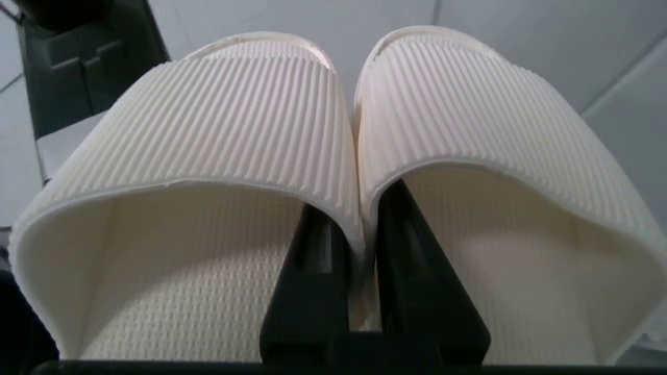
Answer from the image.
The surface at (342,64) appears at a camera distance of 27 in.
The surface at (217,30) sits 31 in from the camera.
